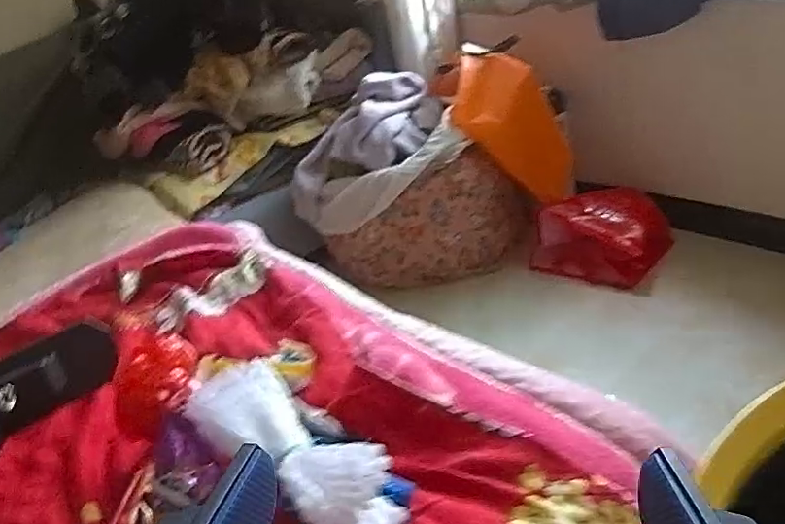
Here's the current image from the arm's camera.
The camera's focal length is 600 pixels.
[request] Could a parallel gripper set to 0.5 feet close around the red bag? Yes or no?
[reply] no
